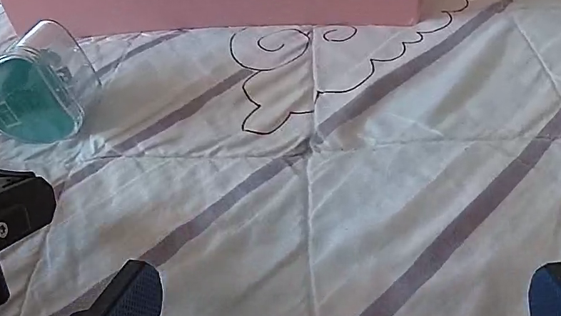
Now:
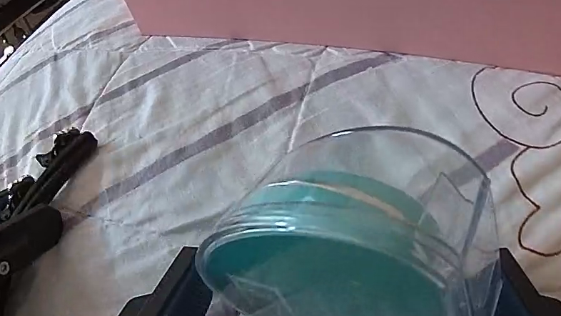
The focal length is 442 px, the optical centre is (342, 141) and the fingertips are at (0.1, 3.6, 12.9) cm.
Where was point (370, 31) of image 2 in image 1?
[166, 14]
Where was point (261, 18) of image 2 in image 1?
[98, 18]
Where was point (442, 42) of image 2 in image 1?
[218, 14]
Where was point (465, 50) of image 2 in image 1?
[234, 17]
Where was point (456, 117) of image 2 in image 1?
[214, 59]
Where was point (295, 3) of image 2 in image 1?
[116, 2]
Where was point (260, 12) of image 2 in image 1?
[97, 13]
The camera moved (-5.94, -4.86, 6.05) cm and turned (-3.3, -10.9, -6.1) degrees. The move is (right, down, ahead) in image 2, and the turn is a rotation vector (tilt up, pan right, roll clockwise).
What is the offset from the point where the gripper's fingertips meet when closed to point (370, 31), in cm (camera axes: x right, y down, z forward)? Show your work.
Same point in image 1: (166, 14)
Lens distortion: too large to triangulate
Estimated depth: about 18.1 cm
Right of the camera = (x - centre x) * depth / focal length = (370 - 342) * 18.1 / 442 = 1.1 cm
Down from the camera = (y - centre y) * depth / focal length = (31 - 141) * 18.1 / 442 = -4.5 cm
From the fingertips = (right, down, depth) - fingertips = (1.1, -4.5, 18.1) - (0.1, 3.6, 12.9) = (1.0, -8.1, 5.2) cm
Between the fingers? no
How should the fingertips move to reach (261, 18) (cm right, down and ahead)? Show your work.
Same point in image 1: (98, 18)
Lens distortion: too large to triangulate
Estimated depth: about 19.6 cm
Right of the camera: about -3.7 cm
Down from the camera: about -5.7 cm
From the fingertips = (right, down, depth) - fingertips = (-3.7, -5.7, 19.6) - (0.1, 3.6, 12.9) = (-3.8, -9.3, 6.7) cm
Between the fingers? no
